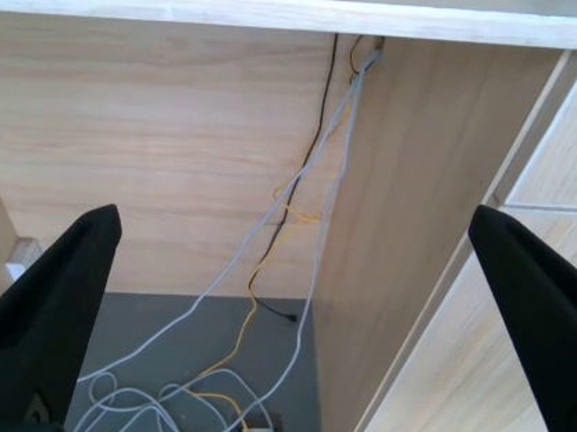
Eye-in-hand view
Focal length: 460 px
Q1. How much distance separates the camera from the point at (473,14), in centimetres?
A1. 26.7

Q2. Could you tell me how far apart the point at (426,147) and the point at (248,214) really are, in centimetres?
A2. 55.3

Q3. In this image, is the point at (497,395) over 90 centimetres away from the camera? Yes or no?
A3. No

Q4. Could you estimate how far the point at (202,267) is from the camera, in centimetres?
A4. 113.6

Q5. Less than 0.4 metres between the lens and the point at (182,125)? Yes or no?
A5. No

